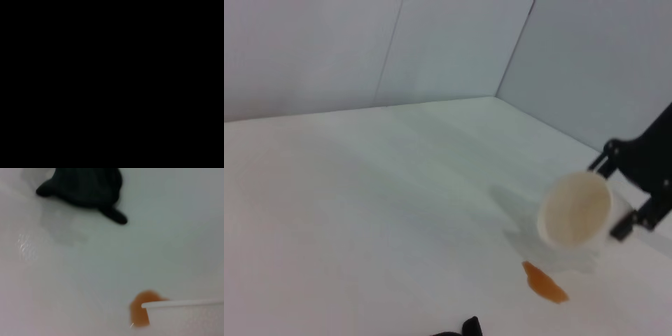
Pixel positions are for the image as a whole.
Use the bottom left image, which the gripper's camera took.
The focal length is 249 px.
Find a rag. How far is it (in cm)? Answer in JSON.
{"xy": [83, 174], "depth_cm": 30.3}
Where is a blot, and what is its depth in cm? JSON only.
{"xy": [140, 310], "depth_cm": 25.2}
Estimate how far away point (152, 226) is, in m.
0.295
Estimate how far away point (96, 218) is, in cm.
30.2
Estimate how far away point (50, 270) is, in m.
0.274
